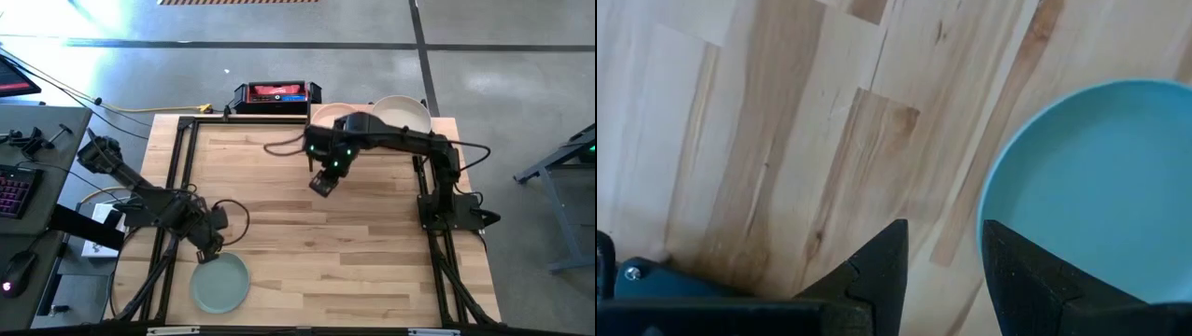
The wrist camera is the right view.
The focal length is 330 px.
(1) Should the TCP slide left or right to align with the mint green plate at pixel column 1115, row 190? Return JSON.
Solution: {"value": "right"}
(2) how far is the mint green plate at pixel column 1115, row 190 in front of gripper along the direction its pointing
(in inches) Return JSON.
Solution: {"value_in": 5}
